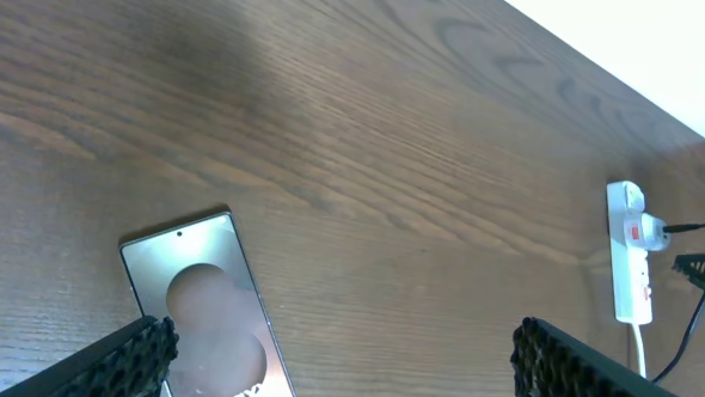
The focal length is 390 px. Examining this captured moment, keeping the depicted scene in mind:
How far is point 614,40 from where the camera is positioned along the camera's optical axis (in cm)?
61.5

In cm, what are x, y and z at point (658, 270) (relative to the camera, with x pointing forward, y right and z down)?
(66.7, 52.4, 12.4)

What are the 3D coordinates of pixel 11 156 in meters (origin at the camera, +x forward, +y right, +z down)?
(0.233, -0.211, -0.026)

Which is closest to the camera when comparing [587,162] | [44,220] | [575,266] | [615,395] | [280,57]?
[615,395]

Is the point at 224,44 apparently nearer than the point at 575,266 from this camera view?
Yes

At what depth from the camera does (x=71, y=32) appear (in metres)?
0.262

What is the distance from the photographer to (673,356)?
2.099 feet

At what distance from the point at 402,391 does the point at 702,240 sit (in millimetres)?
792

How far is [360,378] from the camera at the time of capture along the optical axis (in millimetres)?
333

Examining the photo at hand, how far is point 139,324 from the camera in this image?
0.084 metres

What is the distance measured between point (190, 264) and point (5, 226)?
0.108m

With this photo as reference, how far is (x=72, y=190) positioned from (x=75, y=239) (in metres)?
0.032

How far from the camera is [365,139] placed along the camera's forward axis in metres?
0.380

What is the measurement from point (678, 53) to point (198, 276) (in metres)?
0.784

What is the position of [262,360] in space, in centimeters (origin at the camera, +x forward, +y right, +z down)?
(28.4, -6.7, 12.0)

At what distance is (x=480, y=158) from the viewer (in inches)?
18.38

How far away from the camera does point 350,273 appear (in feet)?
1.137

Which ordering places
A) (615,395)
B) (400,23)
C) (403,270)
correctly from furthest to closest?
(400,23) > (403,270) > (615,395)

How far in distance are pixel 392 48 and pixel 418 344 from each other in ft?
1.007

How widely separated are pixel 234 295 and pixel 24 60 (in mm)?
207

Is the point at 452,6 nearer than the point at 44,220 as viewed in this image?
No

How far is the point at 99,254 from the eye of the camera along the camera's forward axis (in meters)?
0.249
